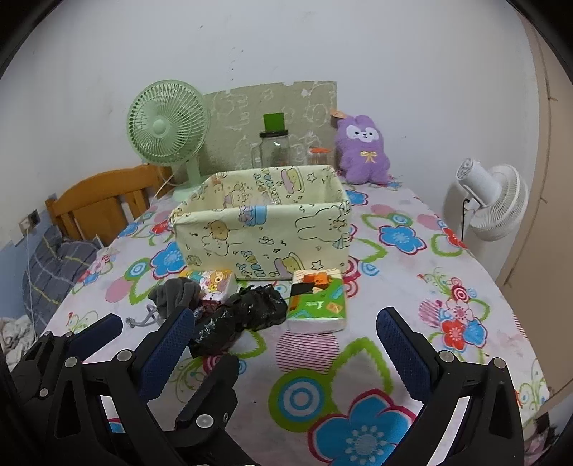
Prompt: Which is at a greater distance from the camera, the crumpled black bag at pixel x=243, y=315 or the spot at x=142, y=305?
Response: The spot at x=142, y=305.

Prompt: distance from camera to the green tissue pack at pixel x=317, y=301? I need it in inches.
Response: 7.7 in.

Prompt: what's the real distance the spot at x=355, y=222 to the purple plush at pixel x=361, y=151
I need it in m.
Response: 0.248 m.

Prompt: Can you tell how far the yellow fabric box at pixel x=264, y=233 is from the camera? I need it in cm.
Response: 22.0 cm.

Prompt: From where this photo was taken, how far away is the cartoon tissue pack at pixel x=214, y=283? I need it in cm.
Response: 23.2 cm.

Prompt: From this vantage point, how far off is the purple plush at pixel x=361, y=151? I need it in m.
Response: 0.493 m.

